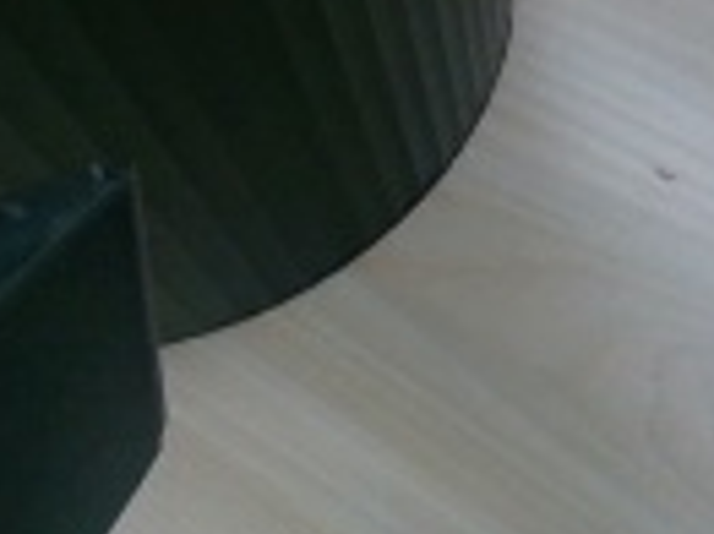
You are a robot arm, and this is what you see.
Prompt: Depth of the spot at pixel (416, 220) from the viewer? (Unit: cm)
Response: Looks like 29.0 centimeters.

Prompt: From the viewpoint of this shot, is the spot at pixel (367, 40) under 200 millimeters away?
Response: No.

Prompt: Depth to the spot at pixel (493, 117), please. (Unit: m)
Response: I'd say 0.298 meters.

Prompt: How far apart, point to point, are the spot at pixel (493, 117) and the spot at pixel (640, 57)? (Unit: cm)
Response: Around 4.2 centimeters, point to point.

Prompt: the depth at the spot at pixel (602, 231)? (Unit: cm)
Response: Somewhere near 27.7 centimeters.

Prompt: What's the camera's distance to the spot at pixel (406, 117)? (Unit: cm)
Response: Approximately 26.3 centimeters.

